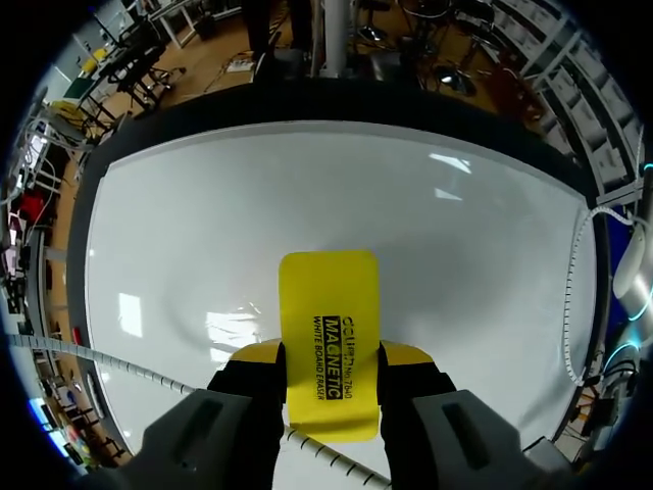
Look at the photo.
**How far is point (385,243) from me, looking through this camera? Roughly is fine. Tell me briefly.**
163 mm.

**How do point (189,360) and the flat yellow rectangular whiteboard eraser at (329,307) compare, which is closer to the camera? Tell me briefly.**
The flat yellow rectangular whiteboard eraser at (329,307) is nearer.

**For point (374,259) and point (197,137), which is farther from the camera? Tell me briefly.**
The more distant is point (197,137).

**What's the depth of point (462,207) in this frame? Roughly is fine. Tell me briefly.**
Roughly 166 mm from the viewpoint.

**What's the distance from my viewpoint to point (243,241)? Roughly is fine. Tell me briefly.**
164 mm, roughly.

**what is distance of point (327,143) to the camera
Roughly is fine. Tell me briefly.**
Point (327,143) sits about 174 mm away.

